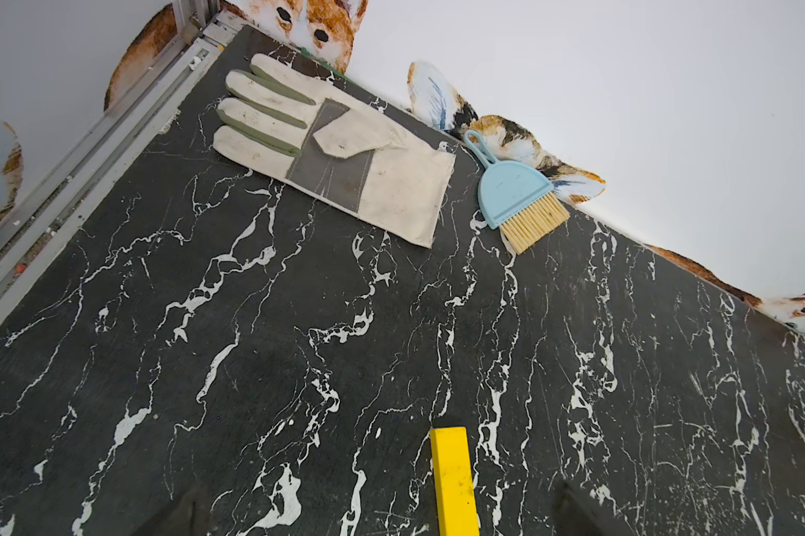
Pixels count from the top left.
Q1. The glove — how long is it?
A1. Around 243 mm, longest side.

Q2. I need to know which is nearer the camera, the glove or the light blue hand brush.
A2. The closer one is the glove.

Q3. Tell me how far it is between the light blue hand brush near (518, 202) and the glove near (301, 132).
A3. I'd say 262 mm.

